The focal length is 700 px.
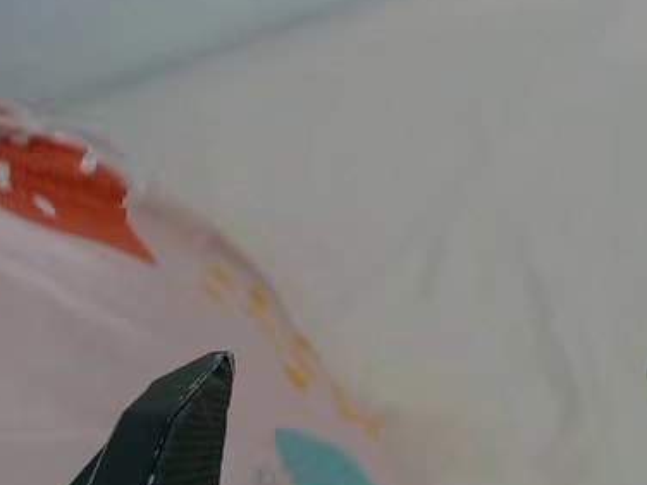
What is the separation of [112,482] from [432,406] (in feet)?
1.07

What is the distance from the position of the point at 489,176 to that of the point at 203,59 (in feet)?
1.57

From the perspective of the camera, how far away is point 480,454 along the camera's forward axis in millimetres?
352

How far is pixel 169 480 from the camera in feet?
0.27

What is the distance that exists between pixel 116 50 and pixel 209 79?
5.66 inches

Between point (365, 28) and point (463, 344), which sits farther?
point (365, 28)

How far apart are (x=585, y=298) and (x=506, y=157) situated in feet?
0.54

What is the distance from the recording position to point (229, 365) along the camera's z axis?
0.12 metres

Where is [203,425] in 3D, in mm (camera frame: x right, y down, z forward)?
(-17, 26, 98)

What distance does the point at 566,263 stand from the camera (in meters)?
0.44

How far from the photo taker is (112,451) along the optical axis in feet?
0.27

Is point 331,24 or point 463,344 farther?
point 331,24

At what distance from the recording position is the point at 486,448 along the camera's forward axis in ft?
1.16

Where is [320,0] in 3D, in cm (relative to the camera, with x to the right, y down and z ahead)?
(-0.2, -29.4, 87.1)

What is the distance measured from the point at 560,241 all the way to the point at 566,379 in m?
0.11

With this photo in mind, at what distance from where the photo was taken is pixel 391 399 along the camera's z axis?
39.7cm

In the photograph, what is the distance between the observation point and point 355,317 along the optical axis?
0.46m

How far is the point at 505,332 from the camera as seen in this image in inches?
16.21

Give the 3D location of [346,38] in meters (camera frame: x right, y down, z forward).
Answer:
(0.028, -0.231, 0.808)
